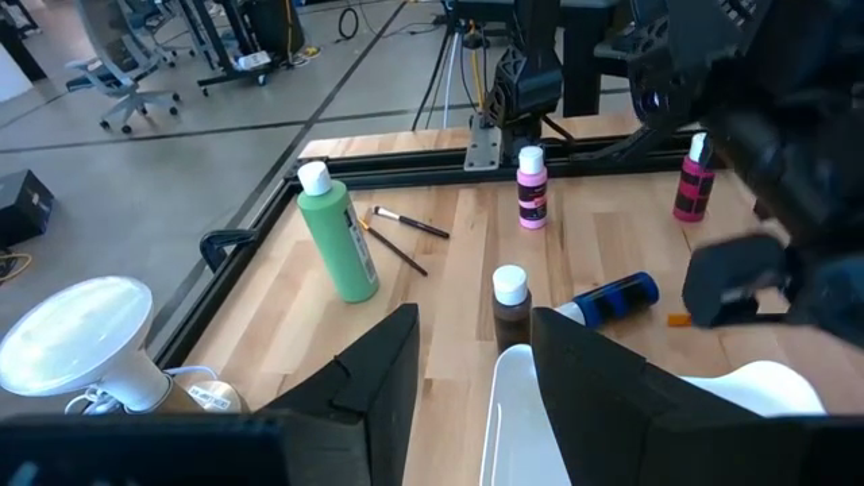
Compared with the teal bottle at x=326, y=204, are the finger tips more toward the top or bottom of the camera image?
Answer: bottom
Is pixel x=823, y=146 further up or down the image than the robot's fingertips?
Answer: up
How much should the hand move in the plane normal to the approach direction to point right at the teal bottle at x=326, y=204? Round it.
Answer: left: 11 centimeters and down: 5 centimeters
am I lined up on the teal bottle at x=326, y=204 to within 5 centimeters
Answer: no
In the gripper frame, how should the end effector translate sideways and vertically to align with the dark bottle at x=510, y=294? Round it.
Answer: right: 5 centimeters and down: 10 centimeters
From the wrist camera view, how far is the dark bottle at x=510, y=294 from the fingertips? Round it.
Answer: about 25 centimeters
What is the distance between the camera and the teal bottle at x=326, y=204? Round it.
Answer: about 41 centimeters
